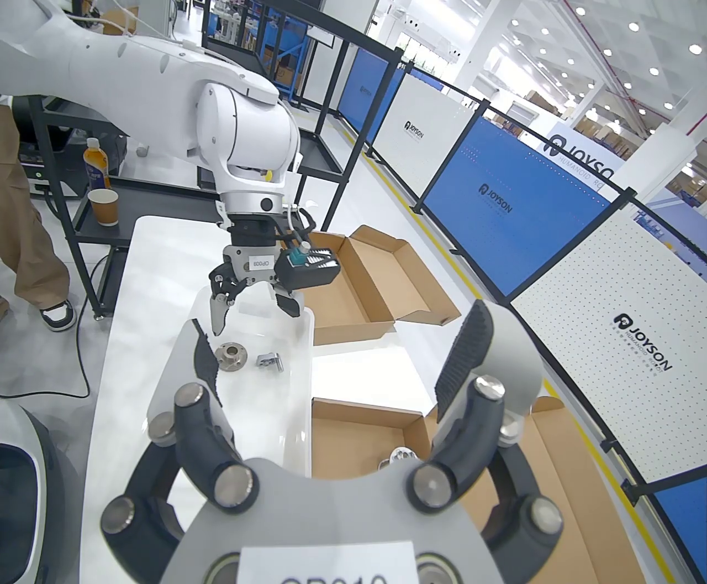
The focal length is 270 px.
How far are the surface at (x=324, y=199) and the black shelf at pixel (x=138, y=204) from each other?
1308 millimeters
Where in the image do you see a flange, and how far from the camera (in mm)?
(x=229, y=354), 450 millimeters
